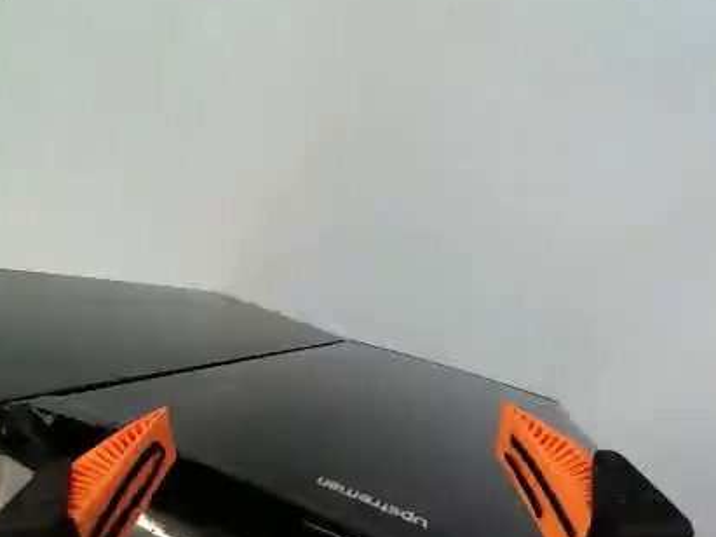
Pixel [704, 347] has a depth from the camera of 0.83 meters.
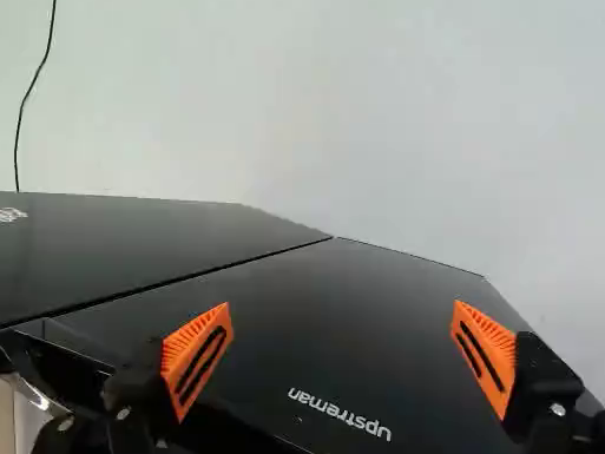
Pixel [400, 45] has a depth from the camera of 0.84 meters.
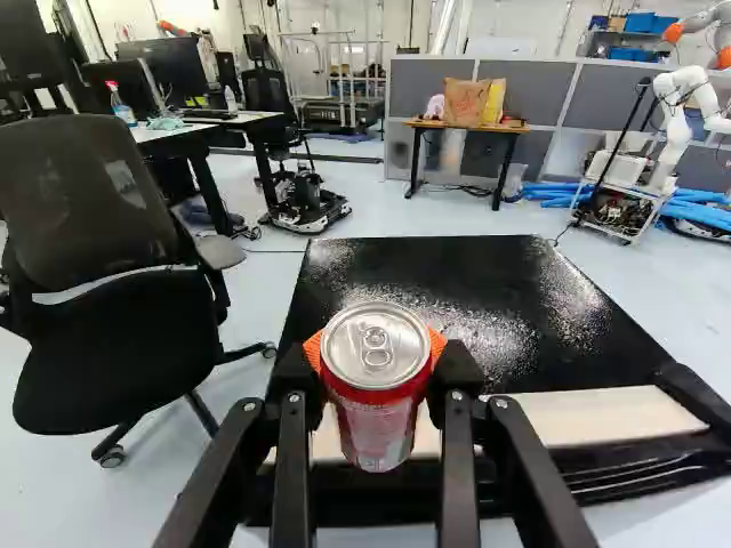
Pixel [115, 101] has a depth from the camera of 1.54 meters.
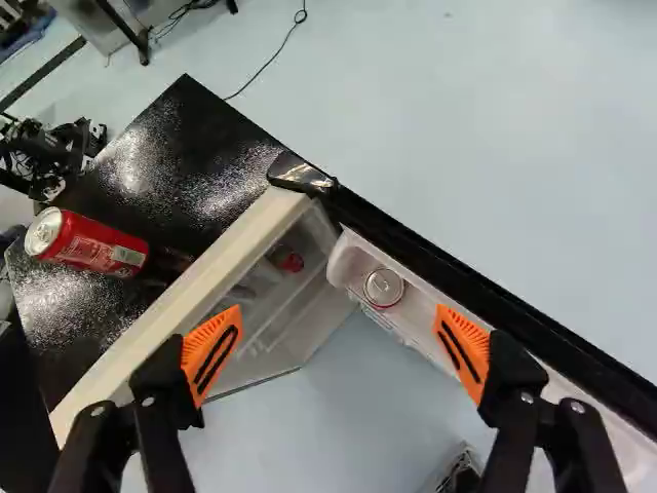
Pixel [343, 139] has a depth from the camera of 1.35 meters.
